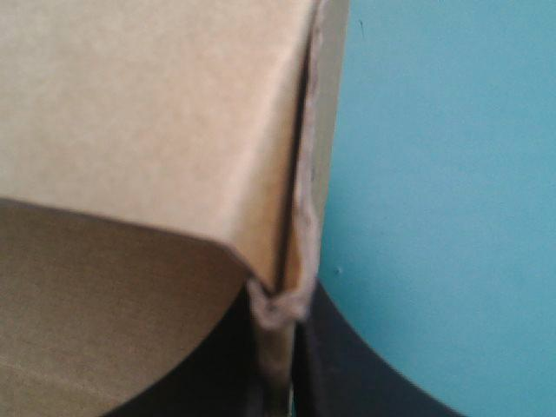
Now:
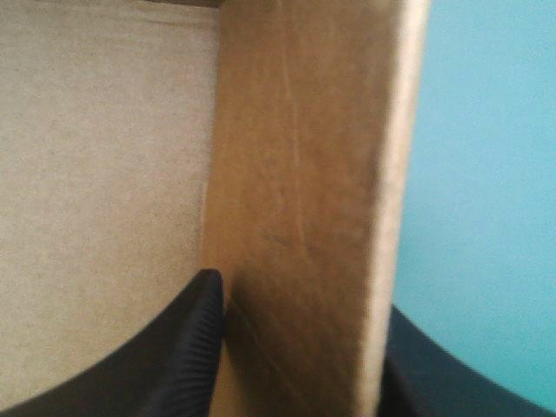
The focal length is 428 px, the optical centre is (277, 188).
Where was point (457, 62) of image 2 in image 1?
[442, 14]
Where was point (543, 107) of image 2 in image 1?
[493, 38]
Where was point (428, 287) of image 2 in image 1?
[425, 137]
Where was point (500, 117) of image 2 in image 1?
[468, 43]
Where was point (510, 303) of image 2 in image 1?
[477, 149]
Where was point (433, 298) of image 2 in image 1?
[428, 144]
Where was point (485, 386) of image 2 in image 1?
on the gripper
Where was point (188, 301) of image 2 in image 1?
on the gripper
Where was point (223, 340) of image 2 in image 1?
on the gripper
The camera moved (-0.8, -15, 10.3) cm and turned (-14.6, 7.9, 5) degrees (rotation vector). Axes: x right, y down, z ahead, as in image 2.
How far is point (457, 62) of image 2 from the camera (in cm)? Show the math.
In image 1: (442, 14)
Lens distortion: small
Corrected for the turn = (442, 14) rotated by (14.6, -7.9, -5) degrees = (375, -133)
Parallax in y = -133 - 62 = -195 px
Pixels from centre = -133 - 188 = -321 px
Depth = (focal length · move down - pixels from centre · move ahead) / parallax = (428 · (-15) - (-321) · 10.3) / (-195) = (-6420 - (-3306.3)) / (-195) = -3113.7 / (-195) = 16.0 cm
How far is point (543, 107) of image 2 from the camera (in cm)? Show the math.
In image 1: (493, 38)
Lens distortion: small
Corrected for the turn = (493, 38) rotated by (14.6, -7.9, -5) degrees = (427, -104)
Parallax in y = -104 - 107 = -211 px
Pixels from centre = -104 - 188 = -292 px
Depth = (focal length · move down - pixels from centre · move ahead) / parallax = (428 · (-15) - (-292) · 10.3) / (-211) = (-6420 - (-3007.6)) / (-211) = -3412.4 / (-211) = 16.2 cm
